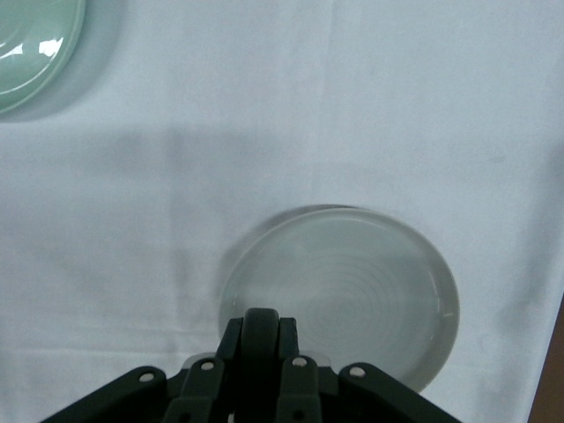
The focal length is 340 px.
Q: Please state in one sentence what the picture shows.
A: The picture shows a black gripper above a white cloth on which a gray plate and a partly visible pale green dish are placed.
Q: What's the depth of the gray plate at (x=352, y=291) in this frame? Answer in a sentence.
A: The gray plate at (x=352, y=291) lies at roughly 26.8 centimetres from the camera.
Q: Check whether the distance from the camera to point (x=150, y=278) is below 12 centimetres.
A: nope
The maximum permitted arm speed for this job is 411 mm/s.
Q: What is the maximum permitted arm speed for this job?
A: 411 mm/s.
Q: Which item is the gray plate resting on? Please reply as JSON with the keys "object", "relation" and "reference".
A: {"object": "gray plate", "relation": "on", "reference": "white cloth"}
Q: What distance is point (x=407, y=263) from the camera at? Answer in a sentence.
A: The picture puts point (x=407, y=263) at a depth of 26.0 centimetres.
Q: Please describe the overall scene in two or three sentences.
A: A gray plate rests on a white cloth, with part of a pale green dish visible in the upper-left corner. The black gripper extends into view from the bottom edge and overlaps part of the gray plate. A small brown area is visible at the lower right, beyond the edge of the cloth.
Q: From where this photo was taken, how far away is point (x=359, y=109)? Answer in a sentence.
A: The picture puts point (x=359, y=109) at a depth of 23.8 centimetres.
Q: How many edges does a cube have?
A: A cube has twelve edges.
